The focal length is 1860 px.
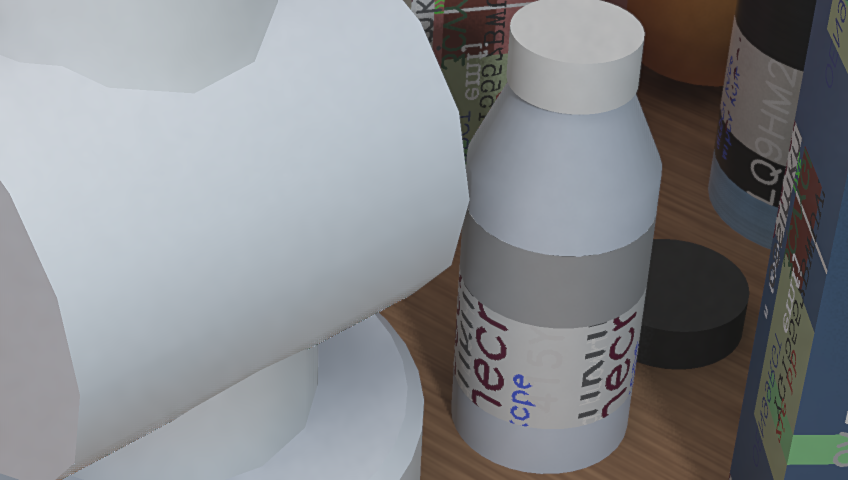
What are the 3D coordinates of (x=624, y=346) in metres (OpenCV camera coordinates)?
(0.048, 0.026, 0.450)

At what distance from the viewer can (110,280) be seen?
1.125ft

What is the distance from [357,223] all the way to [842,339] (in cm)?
10.4

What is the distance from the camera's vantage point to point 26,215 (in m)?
0.335

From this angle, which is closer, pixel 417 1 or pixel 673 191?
pixel 417 1

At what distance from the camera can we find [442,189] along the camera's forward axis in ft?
1.294

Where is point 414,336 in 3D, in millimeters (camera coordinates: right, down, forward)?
(-3, 26, 506)

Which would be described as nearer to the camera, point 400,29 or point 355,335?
point 400,29

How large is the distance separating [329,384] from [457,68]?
5.19 inches

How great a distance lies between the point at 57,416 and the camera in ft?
1.172

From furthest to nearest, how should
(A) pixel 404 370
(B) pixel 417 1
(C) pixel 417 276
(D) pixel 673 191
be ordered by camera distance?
(D) pixel 673 191, (B) pixel 417 1, (A) pixel 404 370, (C) pixel 417 276

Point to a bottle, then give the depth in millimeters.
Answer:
[556, 243], 423 millimeters

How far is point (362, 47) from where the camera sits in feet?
1.250

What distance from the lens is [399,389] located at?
0.435m

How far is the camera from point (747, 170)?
0.538 metres

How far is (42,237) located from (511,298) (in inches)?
5.29

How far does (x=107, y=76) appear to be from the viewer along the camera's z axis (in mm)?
353

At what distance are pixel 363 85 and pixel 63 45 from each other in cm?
6.3
